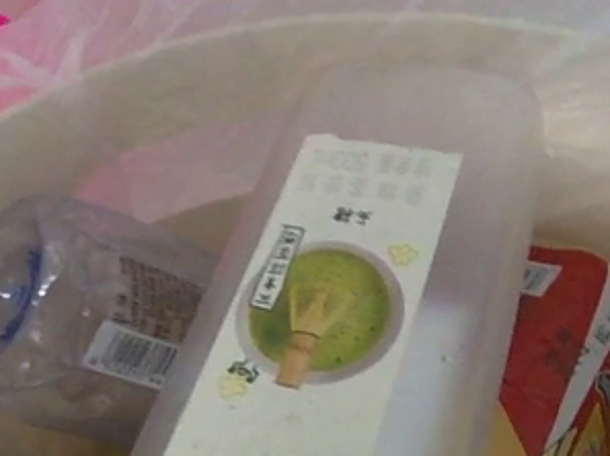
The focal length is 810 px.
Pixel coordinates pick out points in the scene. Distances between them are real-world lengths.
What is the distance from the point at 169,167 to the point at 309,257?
65 mm

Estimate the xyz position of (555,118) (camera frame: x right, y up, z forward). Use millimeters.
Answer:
(56, 25, 188)

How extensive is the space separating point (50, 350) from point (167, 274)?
35 millimetres

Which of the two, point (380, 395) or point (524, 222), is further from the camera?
point (524, 222)

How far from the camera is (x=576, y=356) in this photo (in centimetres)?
20.2

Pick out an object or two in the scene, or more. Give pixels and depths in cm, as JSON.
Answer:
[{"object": "tall bottle", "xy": [321, 376], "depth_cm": 13.7}]

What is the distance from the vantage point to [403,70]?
18.9 centimetres

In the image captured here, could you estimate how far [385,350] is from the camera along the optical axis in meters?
0.140

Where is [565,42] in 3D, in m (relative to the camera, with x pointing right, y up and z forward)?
(0.055, 0.039, 0.177)

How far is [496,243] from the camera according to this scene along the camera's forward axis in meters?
0.157

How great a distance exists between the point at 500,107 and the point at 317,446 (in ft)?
0.296

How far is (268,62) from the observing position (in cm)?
18.8

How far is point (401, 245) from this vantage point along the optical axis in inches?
5.97

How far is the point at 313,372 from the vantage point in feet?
0.451

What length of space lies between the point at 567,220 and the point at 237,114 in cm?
8.6

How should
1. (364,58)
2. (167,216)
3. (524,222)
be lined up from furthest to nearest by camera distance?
(167,216)
(364,58)
(524,222)

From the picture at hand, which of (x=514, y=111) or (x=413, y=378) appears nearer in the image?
(x=413, y=378)

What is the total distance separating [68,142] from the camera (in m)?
0.182
